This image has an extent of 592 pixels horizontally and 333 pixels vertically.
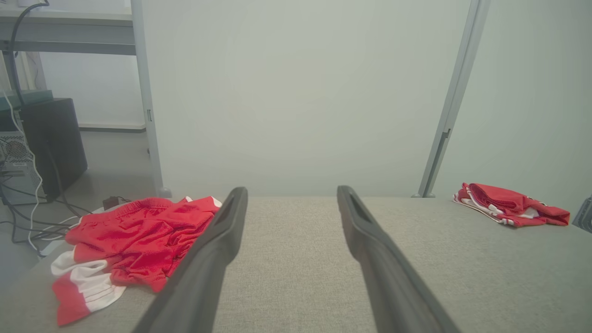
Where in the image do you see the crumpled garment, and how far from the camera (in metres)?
(138,236), 0.281 metres

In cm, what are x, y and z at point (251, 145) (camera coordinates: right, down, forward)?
(-14.8, -10.8, 76.3)

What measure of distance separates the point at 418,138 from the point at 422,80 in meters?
0.201

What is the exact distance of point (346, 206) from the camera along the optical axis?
0.091 m

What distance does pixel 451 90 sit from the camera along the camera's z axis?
0.770 metres

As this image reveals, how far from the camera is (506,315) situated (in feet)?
0.833

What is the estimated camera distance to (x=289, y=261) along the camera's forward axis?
1.022 ft

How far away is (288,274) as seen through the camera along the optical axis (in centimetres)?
29.0

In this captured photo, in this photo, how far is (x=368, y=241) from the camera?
75 millimetres

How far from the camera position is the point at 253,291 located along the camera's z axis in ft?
0.870

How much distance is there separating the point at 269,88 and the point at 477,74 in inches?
27.90

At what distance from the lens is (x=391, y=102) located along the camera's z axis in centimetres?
76.2

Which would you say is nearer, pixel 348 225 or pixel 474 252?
pixel 348 225

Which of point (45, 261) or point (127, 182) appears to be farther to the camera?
point (127, 182)

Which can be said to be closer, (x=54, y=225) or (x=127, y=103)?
(x=54, y=225)

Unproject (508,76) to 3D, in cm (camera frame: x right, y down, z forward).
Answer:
(75.5, -36.1, 76.8)

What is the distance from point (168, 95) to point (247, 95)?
9.29 inches

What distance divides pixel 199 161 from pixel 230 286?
1.916 ft
